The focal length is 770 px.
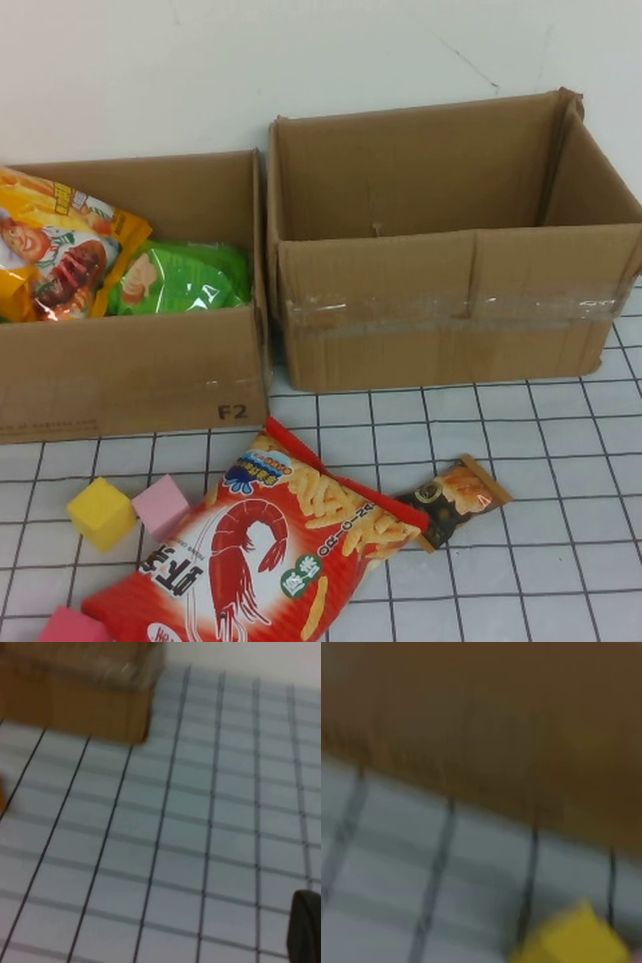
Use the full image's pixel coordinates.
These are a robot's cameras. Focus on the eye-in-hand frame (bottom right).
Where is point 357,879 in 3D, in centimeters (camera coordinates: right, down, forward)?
(-6.0, 3.8, 38.2)

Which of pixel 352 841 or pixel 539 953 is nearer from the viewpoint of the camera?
pixel 539 953

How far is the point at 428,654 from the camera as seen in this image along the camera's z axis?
1.133 ft

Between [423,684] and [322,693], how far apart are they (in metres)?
0.050

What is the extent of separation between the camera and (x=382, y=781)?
0.426 metres

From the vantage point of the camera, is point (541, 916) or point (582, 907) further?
point (541, 916)

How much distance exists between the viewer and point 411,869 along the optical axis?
397mm

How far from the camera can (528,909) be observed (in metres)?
0.406

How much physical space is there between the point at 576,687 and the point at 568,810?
0.311 ft

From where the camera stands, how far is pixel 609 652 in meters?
0.330

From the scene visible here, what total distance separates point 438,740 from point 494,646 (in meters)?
0.070

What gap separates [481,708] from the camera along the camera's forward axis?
36.7cm

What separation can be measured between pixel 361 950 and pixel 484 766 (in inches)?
4.45

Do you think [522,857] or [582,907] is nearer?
[582,907]

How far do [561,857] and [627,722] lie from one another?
10.7 centimetres

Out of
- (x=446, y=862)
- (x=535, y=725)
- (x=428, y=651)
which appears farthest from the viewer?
(x=446, y=862)

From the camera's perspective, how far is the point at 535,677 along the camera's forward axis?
346mm

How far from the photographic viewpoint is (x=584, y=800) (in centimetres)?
41.4

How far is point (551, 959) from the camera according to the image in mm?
357

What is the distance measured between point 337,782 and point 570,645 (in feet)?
0.501

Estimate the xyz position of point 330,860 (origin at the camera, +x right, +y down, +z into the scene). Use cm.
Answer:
(-7.3, 2.9, 38.4)

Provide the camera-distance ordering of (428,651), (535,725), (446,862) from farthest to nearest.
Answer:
(446,862) → (535,725) → (428,651)

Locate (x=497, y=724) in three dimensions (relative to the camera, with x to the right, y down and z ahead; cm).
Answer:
(0.8, -3.8, 37.4)
